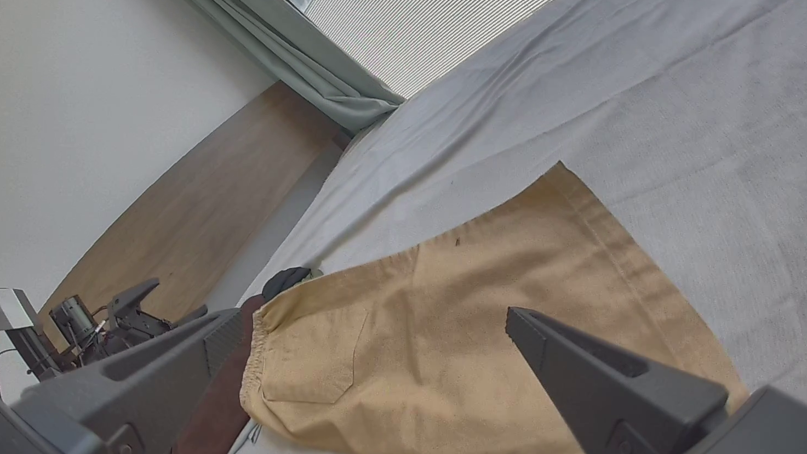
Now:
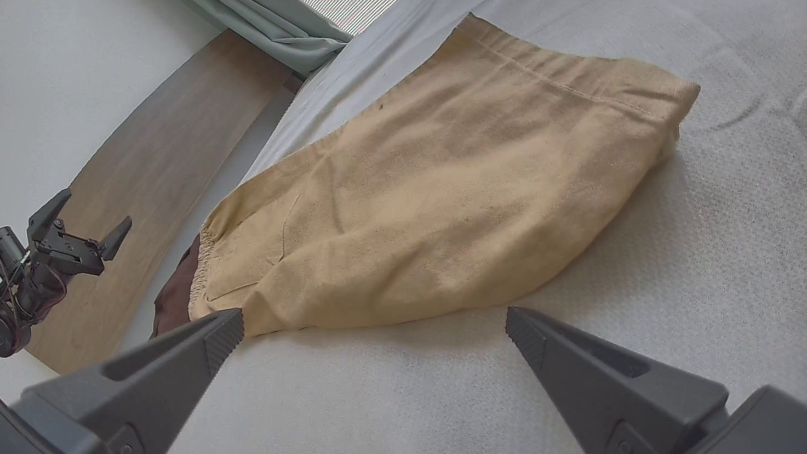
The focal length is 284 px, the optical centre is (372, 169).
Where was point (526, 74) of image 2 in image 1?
[619, 279]
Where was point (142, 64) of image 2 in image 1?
[194, 109]
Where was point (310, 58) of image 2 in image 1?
[360, 118]
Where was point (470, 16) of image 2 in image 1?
[558, 163]
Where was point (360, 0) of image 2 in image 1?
[409, 59]
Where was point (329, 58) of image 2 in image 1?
[379, 119]
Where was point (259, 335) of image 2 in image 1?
[322, 447]
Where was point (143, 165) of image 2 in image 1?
[189, 212]
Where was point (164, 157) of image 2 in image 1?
[210, 206]
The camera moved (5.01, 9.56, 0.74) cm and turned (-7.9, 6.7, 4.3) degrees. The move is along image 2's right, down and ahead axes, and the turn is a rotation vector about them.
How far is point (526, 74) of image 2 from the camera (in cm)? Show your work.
Same point in image 1: (619, 279)
Lens distortion: too large to triangulate
Depth by eye ≈ 16.2 cm
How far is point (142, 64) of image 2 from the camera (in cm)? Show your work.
Same point in image 1: (194, 109)
Lens distortion: too large to triangulate
Depth by eye ≈ 89.9 cm
